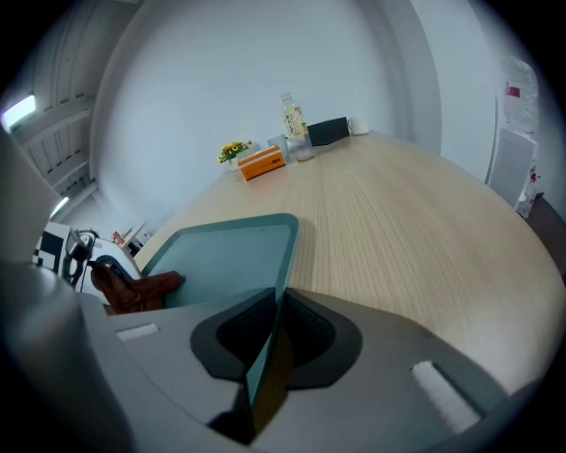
the spot at <352, 184> distance from lens	21.5 centimetres
range to the spot at <350, 283>	10.0 centimetres
the spot at <404, 210> to the spot at <394, 286> straight line	10.3 centimetres
